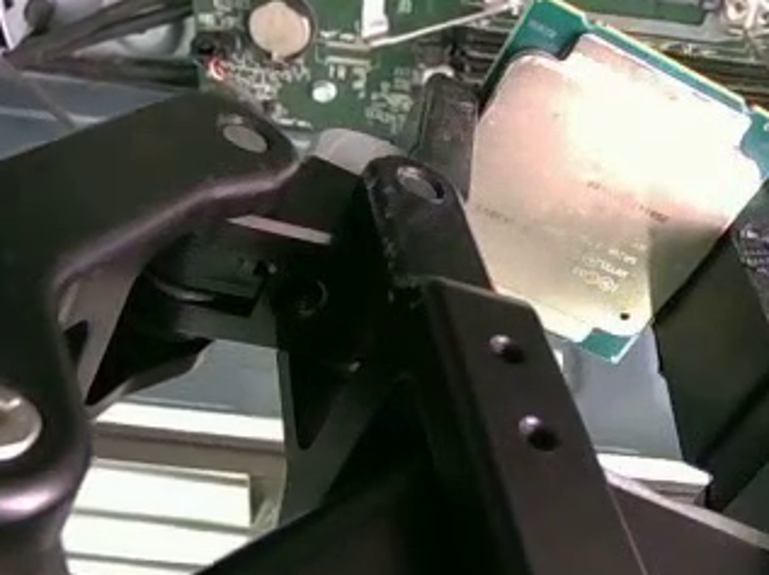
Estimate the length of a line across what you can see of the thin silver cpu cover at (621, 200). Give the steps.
Actual size ≈ 4.1 cm
Edges: (482, 123), (709, 249)
Apparent size = √((709 − 482)² + (249 − 123)²) = 260 px
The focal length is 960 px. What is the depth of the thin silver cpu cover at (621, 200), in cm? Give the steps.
Distance = focal length × actual size / apparent size = 960 × 4.1 / 260 = 15.1 cm
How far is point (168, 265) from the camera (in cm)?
10.2
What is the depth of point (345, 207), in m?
0.114
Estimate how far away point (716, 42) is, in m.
0.322
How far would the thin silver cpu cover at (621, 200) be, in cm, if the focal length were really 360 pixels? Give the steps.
Distance = focal length × actual size / apparent size = 360 × 4.1 / 260 = 5.7 cm
